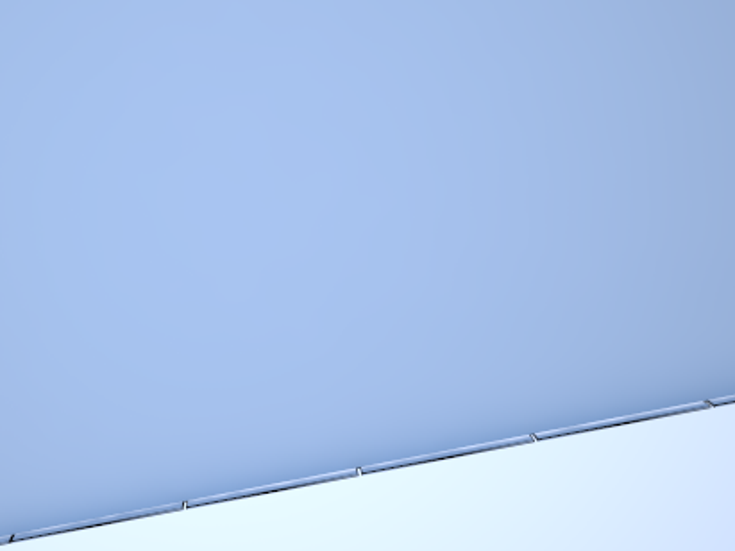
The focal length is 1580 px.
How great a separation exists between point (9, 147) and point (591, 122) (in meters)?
2.04

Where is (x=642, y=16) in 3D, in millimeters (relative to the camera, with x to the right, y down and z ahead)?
(969, -898, 5580)

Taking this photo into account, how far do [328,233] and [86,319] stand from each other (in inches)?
35.2

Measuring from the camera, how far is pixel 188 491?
568cm

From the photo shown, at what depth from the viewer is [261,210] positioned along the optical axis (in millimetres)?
5570

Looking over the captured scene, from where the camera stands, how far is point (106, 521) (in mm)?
5614

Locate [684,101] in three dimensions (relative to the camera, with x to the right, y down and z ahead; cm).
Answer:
(110, -61, 563)

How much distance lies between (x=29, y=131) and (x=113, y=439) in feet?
3.62

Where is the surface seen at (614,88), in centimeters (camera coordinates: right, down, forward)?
(86, -65, 560)

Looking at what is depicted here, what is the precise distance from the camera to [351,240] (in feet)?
18.4

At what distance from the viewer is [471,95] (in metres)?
5.57

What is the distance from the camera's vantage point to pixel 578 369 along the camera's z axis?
5727mm

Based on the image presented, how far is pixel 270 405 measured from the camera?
5.66 meters

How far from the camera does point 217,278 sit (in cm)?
559

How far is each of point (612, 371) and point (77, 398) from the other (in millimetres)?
1854

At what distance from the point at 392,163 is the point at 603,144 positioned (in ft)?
2.42

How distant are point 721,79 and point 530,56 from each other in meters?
0.67

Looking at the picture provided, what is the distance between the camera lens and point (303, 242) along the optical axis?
560 centimetres
